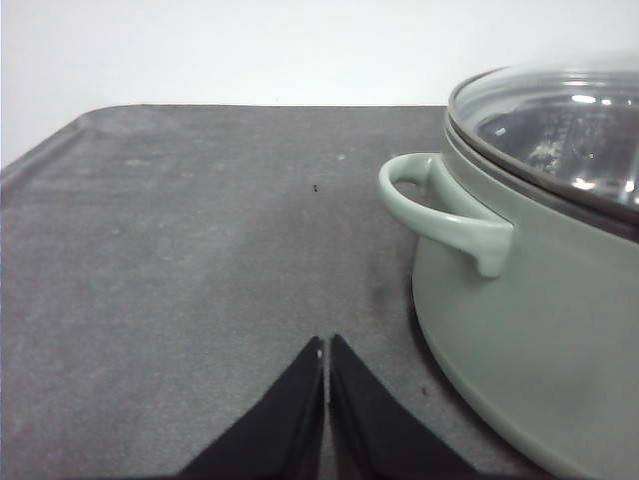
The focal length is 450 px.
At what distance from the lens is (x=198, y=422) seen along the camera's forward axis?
242 millimetres

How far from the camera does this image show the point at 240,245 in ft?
1.263

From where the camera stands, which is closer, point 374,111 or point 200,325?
point 200,325

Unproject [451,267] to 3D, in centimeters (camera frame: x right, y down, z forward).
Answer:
(5.6, 1.3, 21.2)

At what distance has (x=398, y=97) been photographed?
0.725m

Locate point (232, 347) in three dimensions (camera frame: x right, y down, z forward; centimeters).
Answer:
(-6.3, 6.8, 28.7)

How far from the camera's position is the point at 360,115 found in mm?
688

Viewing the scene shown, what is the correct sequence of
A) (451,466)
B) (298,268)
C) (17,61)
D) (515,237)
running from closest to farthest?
(451,466) < (515,237) < (298,268) < (17,61)

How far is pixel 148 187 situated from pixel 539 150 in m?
0.372

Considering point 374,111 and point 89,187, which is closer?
point 89,187

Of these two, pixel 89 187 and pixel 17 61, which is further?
pixel 17 61

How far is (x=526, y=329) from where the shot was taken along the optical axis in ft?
0.586

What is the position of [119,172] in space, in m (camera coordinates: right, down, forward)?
(-0.237, -0.074, 0.507)

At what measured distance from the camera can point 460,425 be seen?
9.50 inches

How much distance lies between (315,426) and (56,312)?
0.284m

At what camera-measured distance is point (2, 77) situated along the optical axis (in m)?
0.674

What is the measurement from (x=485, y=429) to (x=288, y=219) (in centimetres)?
24.9

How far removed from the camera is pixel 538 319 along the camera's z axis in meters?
0.173

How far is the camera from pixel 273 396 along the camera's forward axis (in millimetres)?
93

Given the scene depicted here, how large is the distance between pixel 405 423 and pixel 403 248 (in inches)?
12.04

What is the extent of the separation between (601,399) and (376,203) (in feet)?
1.008

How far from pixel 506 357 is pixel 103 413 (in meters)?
0.210

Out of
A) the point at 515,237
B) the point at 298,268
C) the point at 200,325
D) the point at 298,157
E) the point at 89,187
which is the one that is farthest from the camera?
the point at 298,157
